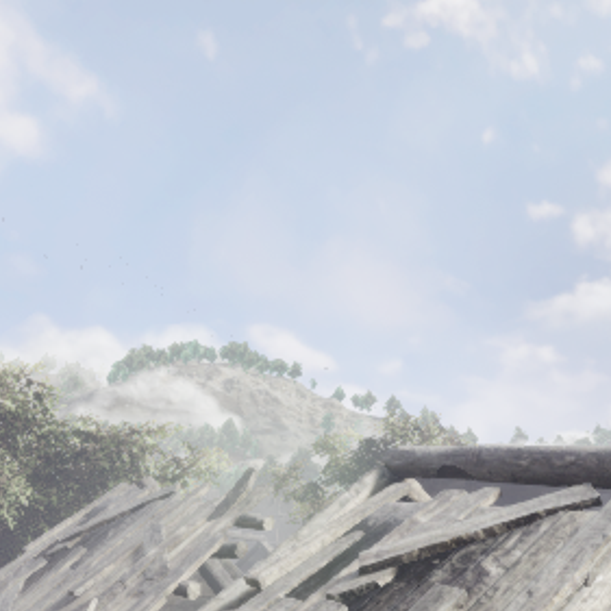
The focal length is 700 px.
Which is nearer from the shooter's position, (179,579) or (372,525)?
(372,525)

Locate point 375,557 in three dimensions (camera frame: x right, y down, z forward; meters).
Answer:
(0.78, 2.54, 7.49)

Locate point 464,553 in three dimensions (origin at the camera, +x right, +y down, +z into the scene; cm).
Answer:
(164, 244, 720)

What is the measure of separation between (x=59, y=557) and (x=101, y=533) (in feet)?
2.87

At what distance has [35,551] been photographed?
16869mm

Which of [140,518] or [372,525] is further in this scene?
[140,518]

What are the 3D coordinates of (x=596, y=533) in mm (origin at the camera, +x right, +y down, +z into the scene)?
(2690, 2069, 6402)

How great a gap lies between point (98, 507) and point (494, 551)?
41.3 ft

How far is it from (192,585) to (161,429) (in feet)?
39.5

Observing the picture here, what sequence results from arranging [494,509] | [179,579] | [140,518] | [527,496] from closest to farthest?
[494,509] → [179,579] → [140,518] → [527,496]

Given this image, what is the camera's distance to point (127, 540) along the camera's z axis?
47.2 ft

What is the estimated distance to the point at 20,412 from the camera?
22.1 m

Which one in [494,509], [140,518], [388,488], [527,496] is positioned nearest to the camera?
[494,509]

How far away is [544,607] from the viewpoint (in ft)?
18.6

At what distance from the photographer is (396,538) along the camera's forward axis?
816 cm

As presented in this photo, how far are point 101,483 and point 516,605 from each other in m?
19.3

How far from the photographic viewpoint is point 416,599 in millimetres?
6754

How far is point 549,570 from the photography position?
6172 mm

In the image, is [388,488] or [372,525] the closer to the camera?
[372,525]

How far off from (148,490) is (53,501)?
7.47 metres

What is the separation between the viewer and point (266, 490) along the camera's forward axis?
12.8m

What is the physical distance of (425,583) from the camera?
695 cm

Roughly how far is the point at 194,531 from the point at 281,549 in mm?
3534
